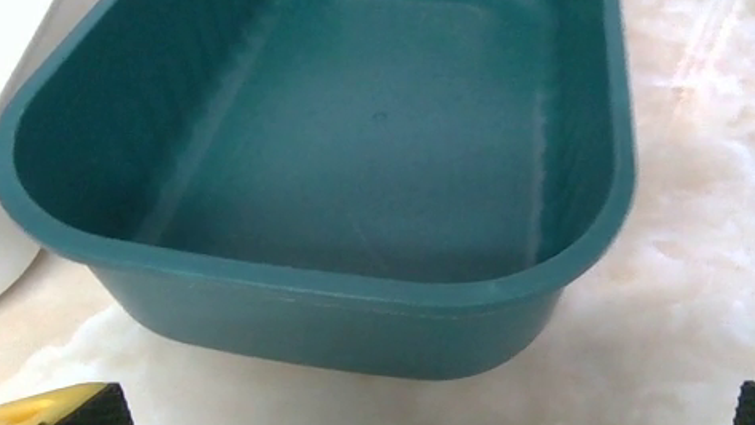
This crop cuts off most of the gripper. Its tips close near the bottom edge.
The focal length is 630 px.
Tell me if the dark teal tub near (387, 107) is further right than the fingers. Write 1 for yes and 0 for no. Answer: 0
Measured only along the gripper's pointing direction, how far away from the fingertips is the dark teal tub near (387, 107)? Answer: 18.0 centimeters
